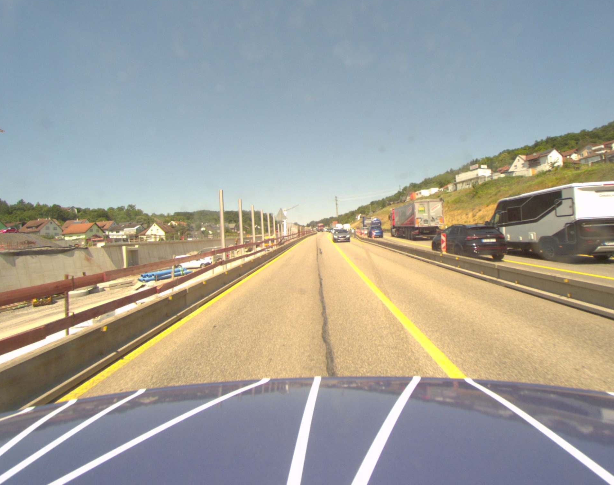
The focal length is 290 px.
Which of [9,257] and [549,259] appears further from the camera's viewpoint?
[9,257]

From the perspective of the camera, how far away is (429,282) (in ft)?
27.1

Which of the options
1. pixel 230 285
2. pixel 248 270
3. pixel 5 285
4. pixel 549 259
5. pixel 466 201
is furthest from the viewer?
pixel 466 201

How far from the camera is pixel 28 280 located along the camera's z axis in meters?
28.6

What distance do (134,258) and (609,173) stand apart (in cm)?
5463

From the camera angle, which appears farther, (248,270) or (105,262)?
(105,262)

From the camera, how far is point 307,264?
45.8 feet

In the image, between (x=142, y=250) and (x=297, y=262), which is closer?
(x=297, y=262)

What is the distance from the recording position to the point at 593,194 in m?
8.56

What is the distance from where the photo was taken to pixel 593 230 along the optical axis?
8654 mm

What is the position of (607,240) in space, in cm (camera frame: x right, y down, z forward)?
(917, -8, 854)

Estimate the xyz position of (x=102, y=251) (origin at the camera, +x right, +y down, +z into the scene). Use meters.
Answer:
(-26.05, 1.16, 38.66)

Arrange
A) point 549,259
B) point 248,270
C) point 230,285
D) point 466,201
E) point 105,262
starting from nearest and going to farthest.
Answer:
1. point 230,285
2. point 248,270
3. point 549,259
4. point 105,262
5. point 466,201

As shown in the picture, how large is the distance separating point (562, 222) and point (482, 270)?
4.97 m

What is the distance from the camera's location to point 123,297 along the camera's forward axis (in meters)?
20.6

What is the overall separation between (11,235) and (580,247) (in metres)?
82.4

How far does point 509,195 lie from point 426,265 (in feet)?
92.8

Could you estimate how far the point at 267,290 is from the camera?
27.5 ft

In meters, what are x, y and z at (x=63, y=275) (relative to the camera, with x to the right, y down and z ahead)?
(-25.77, 3.48, 32.38)

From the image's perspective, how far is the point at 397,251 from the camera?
659 inches

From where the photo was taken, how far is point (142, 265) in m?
44.8

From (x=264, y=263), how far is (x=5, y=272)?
91.0 feet

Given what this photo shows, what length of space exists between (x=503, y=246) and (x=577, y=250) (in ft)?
7.32
